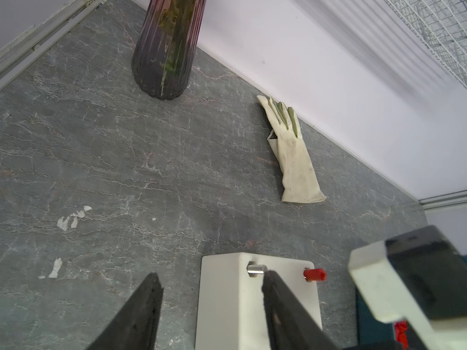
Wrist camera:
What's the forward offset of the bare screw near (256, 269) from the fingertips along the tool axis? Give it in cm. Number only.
7.5

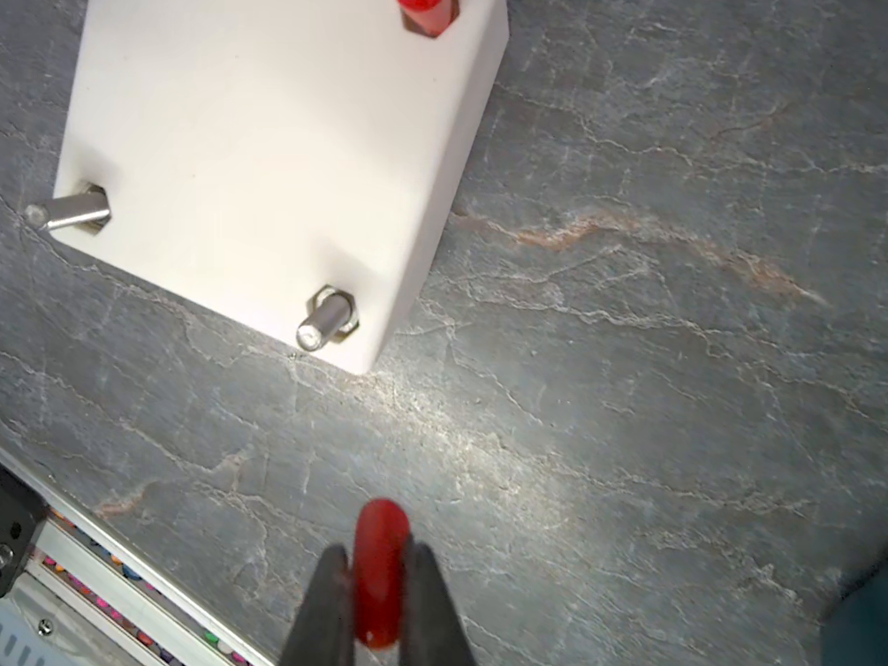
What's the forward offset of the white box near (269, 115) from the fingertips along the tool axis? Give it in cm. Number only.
9.4

